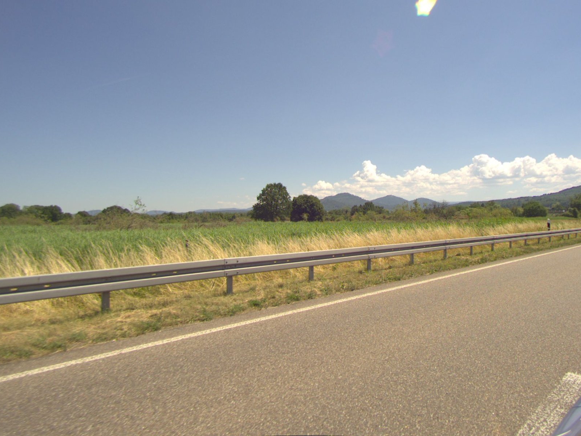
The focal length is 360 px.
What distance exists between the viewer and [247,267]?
6.59 meters

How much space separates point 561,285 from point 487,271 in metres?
1.91

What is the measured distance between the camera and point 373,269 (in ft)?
29.9

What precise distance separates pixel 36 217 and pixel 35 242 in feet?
43.6

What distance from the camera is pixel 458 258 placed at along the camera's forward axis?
11.3 m

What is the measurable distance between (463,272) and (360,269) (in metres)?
2.76

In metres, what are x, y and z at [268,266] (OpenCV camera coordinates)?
(-0.42, 0.90, 6.90)

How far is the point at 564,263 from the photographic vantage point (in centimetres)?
1076

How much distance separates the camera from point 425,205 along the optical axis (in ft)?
228

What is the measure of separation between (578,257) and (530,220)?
1711cm

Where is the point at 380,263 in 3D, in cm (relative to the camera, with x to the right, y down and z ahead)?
(269, 131, 1069)

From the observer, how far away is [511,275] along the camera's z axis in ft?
28.4

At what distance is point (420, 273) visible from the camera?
908cm

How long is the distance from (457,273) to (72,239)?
78.1ft

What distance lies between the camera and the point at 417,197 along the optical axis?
229 ft

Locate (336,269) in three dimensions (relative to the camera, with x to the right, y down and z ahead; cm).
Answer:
(112, 121, 878)

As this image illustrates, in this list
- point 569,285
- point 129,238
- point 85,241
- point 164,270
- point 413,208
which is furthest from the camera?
point 413,208

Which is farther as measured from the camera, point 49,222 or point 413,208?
point 413,208

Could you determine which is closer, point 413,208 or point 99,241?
point 99,241

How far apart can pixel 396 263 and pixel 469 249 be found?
521cm

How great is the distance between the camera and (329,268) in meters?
10.3

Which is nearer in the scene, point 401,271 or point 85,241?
point 401,271

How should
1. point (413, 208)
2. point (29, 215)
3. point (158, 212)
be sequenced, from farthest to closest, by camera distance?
1. point (413, 208)
2. point (158, 212)
3. point (29, 215)
